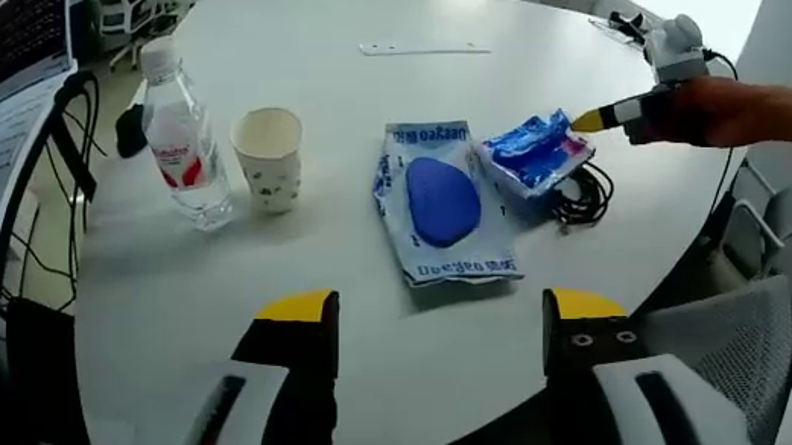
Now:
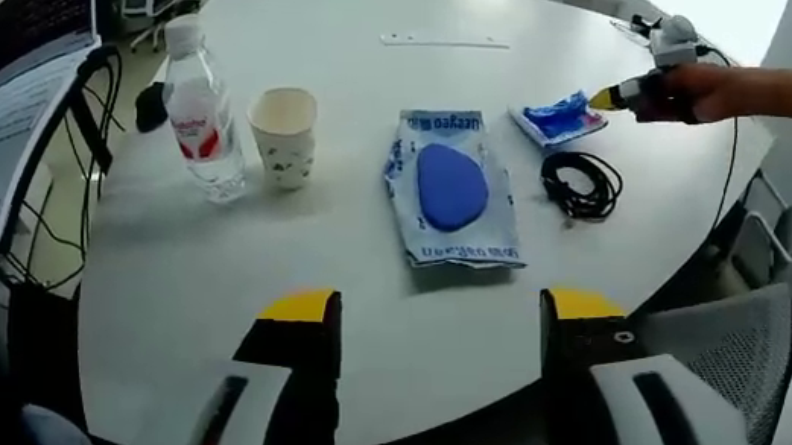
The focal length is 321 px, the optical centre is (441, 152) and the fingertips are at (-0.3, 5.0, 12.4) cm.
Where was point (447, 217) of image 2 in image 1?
[441, 233]
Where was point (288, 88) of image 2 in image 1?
[270, 108]
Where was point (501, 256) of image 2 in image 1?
[498, 269]
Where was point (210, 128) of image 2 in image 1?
[193, 156]
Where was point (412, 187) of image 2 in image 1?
[403, 203]
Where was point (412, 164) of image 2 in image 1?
[401, 180]
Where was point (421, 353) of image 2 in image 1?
[424, 371]
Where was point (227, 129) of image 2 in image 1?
[210, 156]
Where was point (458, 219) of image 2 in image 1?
[452, 234]
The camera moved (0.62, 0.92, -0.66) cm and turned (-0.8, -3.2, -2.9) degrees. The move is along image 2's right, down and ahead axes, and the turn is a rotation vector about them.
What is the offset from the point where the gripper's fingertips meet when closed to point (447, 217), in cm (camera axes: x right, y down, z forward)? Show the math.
In image 1: (441, 233)
Lens distortion: small
Without the rotation = (441, 233) rotated by (0.8, 3.2, 2.9) degrees = (455, 229)
Parallax in y = 229 - 217 = 12 px
Pixels from centre = 229 - 152 = 77 px
Depth = (focal length × move down - pixels from centre × move ahead) / parallax = (321 × 0.92 - 77 × (-0.66)) / 12 = (295.32 - (-50.82)) / 12 = 346.14 / 12 = 28.8 cm
Right of the camera = (x - centre x) × depth / focal length = (447 - 441) × 28.8 / 321 = 0.5 cm
Down from the camera = (y - centre y) × depth / focal length = (217 - 152) × 28.8 / 321 = 5.8 cm
From the fingertips = (right, down, depth) - fingertips = (0.5, 5.8, 28.8) - (-0.3, 5.0, 12.4) = (0.8, 0.8, 16.4) cm
Would the fingertips close on that exact spot? no
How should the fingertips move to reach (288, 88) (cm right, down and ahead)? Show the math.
In image 1: (270, 108)
Lens distortion: too large to triangulate
Depth ≈ 27.9 cm
Right of the camera ≈ -14.7 cm
Down from the camera ≈ -6.1 cm
From the fingertips = (right, down, depth) - fingertips = (-14.7, -6.1, 27.9) - (-0.3, 5.0, 12.4) = (-14.4, -11.1, 15.5) cm
Would the fingertips close on that exact spot? no
